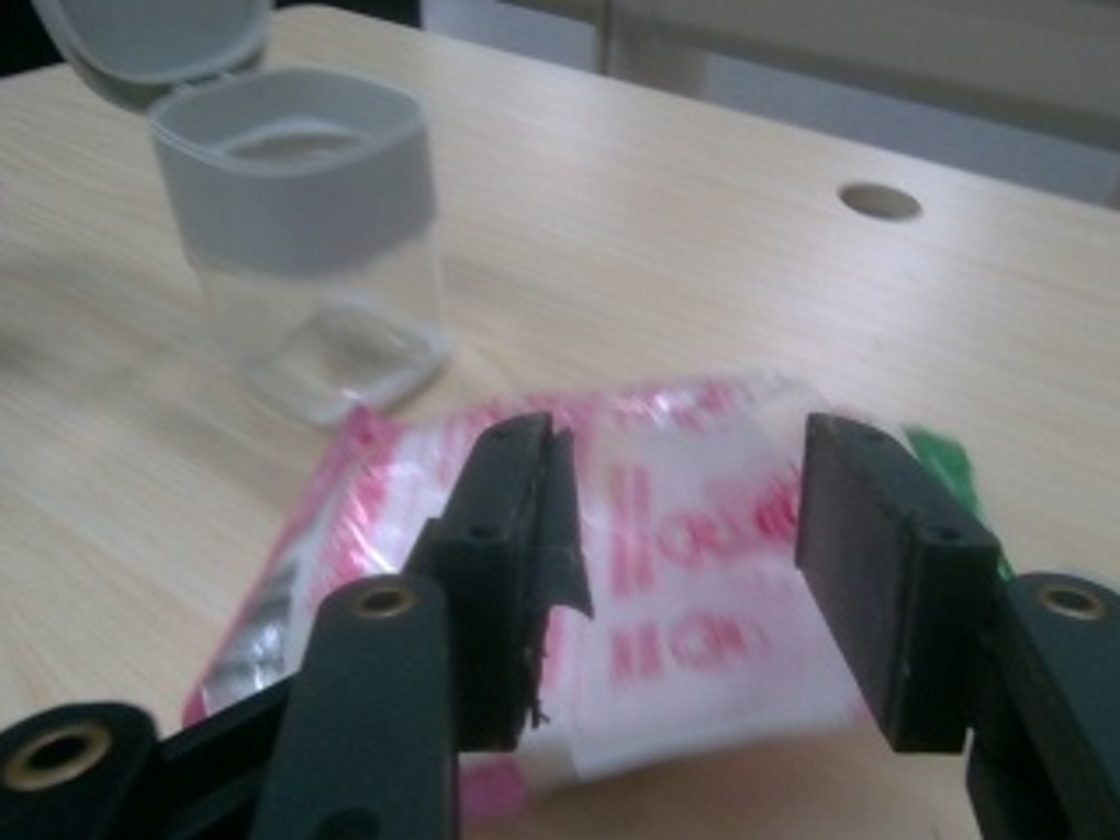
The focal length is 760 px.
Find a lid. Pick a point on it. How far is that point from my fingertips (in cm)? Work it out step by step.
Where the fingertips would meet: pixel (668, 465), depth ≈ 11.2 cm
Lid: pixel (141, 47), depth ≈ 24.2 cm
Ahead = object depth - fingertip depth = 24.2 - 11.2 = 13.0 cm
Right of the fingertips ≈ -15.8 cm
Down from the fingertips ≈ -12.6 cm
Distance = √(ahead² + right² + down²) = √(13.0² + (-15.8)² + (-12.6)²) = 24.0 cm
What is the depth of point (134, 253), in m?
0.365
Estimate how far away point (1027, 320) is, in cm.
37.4
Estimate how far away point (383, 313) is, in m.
0.266
